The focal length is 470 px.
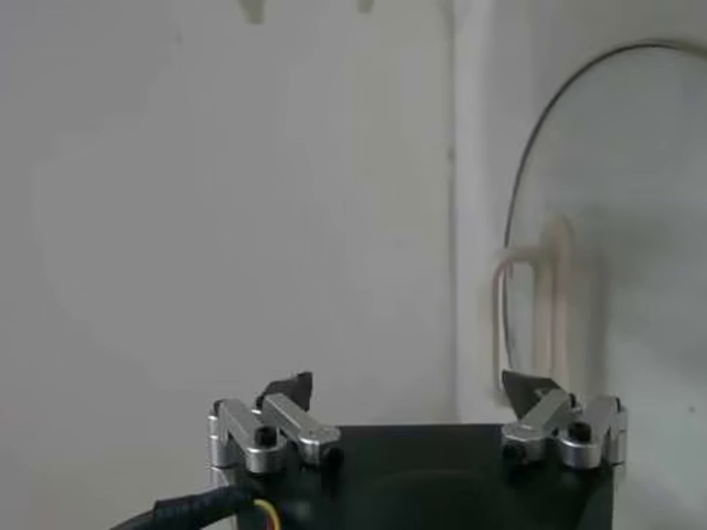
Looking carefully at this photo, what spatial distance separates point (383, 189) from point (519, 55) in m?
0.248

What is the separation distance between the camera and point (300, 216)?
0.587m

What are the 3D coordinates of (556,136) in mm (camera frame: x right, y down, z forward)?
(134, -85, 304)

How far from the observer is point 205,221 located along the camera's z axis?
1.920 ft

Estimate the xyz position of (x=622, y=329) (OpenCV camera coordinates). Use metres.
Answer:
(0.143, 0.034, 0.240)

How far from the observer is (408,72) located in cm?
56.2

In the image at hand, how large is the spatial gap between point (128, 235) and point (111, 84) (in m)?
0.173

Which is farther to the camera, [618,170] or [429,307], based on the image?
[429,307]

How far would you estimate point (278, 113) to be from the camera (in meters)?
0.567

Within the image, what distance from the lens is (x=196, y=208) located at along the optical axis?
1.912 ft

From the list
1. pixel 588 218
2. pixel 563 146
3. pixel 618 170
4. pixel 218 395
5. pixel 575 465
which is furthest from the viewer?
pixel 218 395

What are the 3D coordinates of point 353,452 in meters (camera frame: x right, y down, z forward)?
(0.000, 0.064, 0.161)

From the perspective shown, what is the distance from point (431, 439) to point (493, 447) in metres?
0.021

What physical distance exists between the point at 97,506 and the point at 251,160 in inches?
19.75

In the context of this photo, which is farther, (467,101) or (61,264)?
(61,264)

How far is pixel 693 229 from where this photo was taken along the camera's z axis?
0.623 ft

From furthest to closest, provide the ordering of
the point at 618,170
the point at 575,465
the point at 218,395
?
1. the point at 218,395
2. the point at 618,170
3. the point at 575,465

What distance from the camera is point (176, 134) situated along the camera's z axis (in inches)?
22.37

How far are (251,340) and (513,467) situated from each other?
1.637 ft

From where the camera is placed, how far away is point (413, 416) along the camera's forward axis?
0.628 metres

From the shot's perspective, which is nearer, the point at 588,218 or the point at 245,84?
the point at 588,218

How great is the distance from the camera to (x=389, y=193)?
22.97 inches

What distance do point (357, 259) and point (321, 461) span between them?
0.449 metres
